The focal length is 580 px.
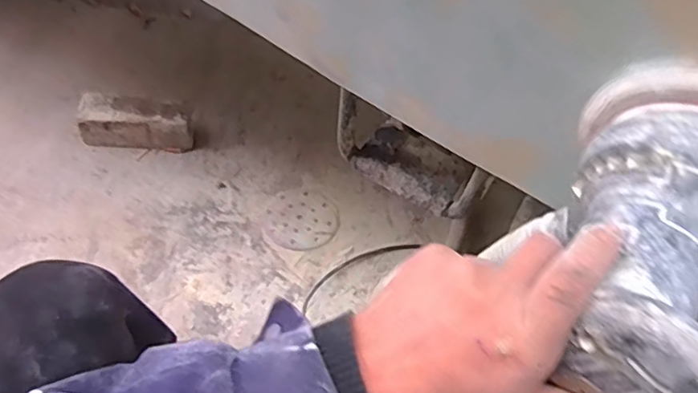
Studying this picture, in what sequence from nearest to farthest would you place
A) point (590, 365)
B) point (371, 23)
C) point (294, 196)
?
point (590, 365), point (371, 23), point (294, 196)

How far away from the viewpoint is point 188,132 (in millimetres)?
1192

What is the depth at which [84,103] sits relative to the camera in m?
1.153

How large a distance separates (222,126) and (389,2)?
2.915ft

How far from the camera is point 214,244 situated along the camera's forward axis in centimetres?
109.4

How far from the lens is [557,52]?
1.263ft

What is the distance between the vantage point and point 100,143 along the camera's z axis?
118.6cm

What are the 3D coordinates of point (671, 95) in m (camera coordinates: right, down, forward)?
(0.188, -0.059, 0.342)

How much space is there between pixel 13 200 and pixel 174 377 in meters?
0.948

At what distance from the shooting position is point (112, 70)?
1346 mm

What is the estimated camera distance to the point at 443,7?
16.38 inches

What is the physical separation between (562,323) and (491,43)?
214mm

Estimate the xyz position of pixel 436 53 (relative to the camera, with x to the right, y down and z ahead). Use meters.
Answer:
(0.069, -0.113, 0.462)

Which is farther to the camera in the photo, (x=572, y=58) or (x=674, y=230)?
(x=572, y=58)

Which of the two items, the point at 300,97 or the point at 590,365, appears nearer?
the point at 590,365

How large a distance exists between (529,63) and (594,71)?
45 millimetres

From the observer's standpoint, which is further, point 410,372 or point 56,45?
point 56,45

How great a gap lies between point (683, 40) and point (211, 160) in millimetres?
1018

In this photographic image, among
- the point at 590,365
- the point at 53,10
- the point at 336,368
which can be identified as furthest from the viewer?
the point at 53,10

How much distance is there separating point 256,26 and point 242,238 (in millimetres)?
602

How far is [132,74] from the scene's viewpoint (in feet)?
4.380

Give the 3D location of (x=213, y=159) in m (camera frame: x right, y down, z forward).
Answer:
(-0.285, -0.078, 1.226)

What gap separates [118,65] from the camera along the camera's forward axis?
1.355m
